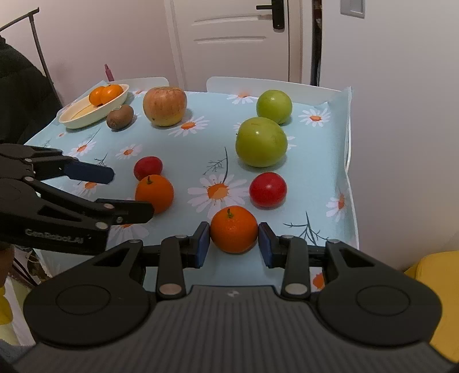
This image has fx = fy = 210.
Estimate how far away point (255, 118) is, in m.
0.225
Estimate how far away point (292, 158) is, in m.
0.250
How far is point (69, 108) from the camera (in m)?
0.441
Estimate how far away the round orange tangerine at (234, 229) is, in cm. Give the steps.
Physical size ≈ 3.4 cm
Opposite edges: (234, 205), (234, 254)
Size in the image = 254 - 205 = 49 px
Distance = focal length · physical size / size in the image = 210 · 3.4 / 49 = 14.6 cm
